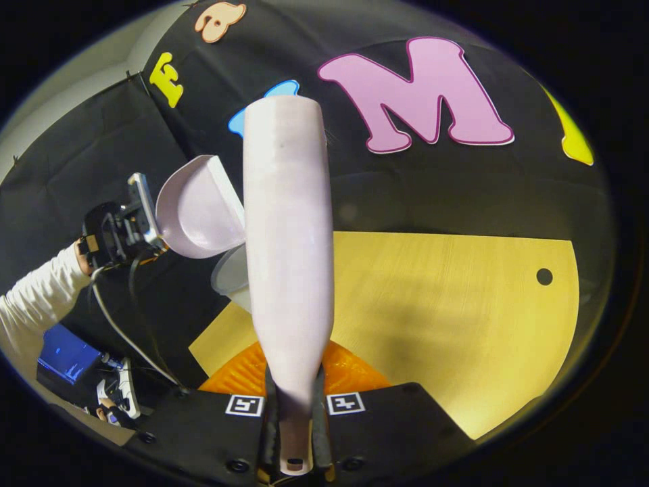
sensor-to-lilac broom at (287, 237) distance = 83 millimeters
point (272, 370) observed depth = 90 millimeters
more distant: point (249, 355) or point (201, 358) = point (201, 358)
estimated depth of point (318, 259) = 88 millimeters
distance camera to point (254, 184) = 85 millimeters
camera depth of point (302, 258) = 85 millimeters
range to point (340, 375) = 91 millimeters
